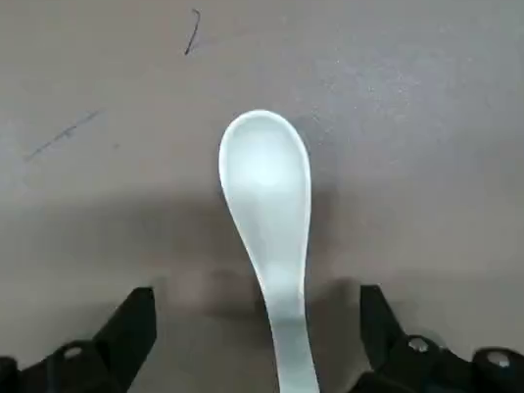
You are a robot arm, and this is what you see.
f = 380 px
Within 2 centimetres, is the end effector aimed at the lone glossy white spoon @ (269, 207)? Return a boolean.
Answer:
False
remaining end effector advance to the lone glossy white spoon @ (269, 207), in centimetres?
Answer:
It's 0.8 centimetres.
